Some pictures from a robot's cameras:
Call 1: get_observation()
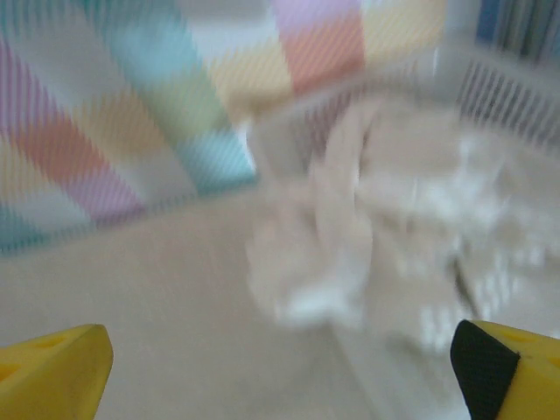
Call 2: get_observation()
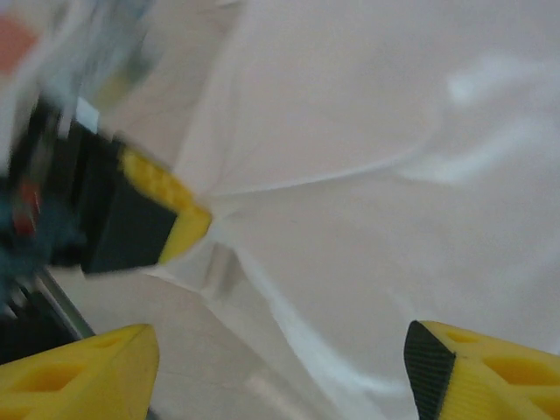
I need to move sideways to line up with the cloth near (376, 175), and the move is 0.082 m right.
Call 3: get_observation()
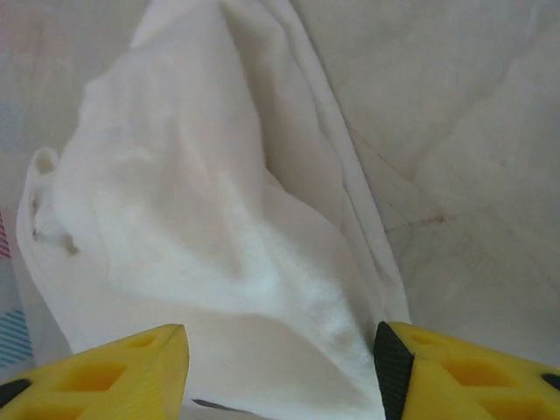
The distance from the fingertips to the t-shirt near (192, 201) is 0.052 m.
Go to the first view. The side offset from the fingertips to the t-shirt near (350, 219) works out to 0.056 m right.
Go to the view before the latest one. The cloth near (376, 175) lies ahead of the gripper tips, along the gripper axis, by 0.205 m.
